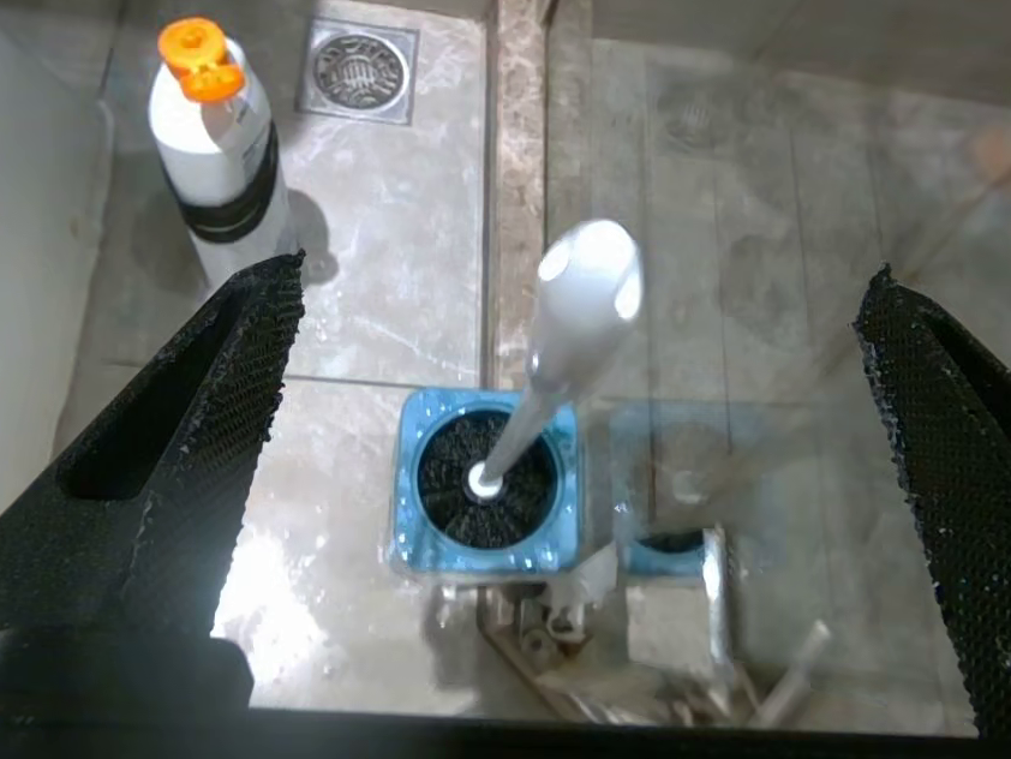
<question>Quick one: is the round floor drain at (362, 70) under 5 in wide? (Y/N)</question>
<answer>Y</answer>
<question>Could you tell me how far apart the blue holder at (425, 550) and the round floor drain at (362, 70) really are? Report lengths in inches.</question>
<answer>about 18.2 in</answer>
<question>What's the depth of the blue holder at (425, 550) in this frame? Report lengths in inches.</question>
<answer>about 16.4 in</answer>
